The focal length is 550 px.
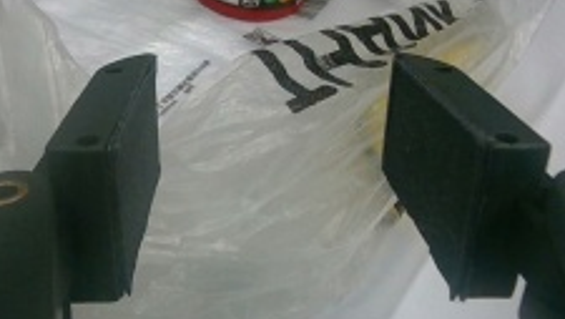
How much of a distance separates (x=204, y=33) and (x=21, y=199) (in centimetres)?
20.4

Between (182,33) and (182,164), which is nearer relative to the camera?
(182,164)

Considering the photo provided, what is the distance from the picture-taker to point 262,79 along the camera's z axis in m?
0.15

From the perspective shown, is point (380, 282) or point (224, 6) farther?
point (224, 6)

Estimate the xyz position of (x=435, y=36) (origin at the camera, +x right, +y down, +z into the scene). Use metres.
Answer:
(0.054, -0.044, 0.196)

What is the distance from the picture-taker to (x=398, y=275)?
0.635 ft

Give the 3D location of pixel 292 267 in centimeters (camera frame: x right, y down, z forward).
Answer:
(0.2, 2.6, 13.4)

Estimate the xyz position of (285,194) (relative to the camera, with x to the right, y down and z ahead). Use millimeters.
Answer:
(0, 8, 136)

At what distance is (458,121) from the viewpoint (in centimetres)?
8.5

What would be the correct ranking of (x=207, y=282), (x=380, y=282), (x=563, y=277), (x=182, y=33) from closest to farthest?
(x=563, y=277) → (x=207, y=282) → (x=380, y=282) → (x=182, y=33)

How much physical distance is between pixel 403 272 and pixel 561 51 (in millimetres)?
188

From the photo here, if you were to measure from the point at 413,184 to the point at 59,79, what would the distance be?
0.08 metres

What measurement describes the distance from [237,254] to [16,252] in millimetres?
66

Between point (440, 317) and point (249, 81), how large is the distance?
10.2cm

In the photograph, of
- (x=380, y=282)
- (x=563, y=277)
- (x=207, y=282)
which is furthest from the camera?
(x=380, y=282)

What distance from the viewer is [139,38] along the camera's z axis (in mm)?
253

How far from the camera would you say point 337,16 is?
290 mm

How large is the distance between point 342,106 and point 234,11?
0.14m

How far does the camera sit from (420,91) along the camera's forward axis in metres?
0.10

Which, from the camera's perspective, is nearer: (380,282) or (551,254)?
(551,254)

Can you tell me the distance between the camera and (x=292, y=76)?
0.15 m

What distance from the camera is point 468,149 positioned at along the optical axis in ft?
0.27

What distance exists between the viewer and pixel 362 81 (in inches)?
6.33
